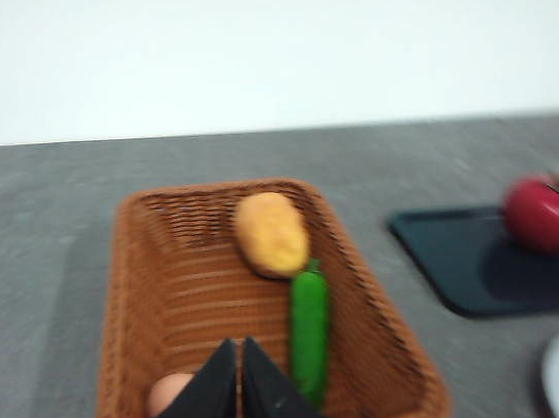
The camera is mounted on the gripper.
Could you estimate how far the green vegetable located at x=310, y=322 is from the camera in cm?
34.0 cm.
Need depth of the wicker basket located at x=161, y=303 from the camera. Measure in cm.
39.3 cm.
Let's figure out how wide the orange-yellow fruit located at x=271, y=233 is. Measure in cm.
6.1 cm.
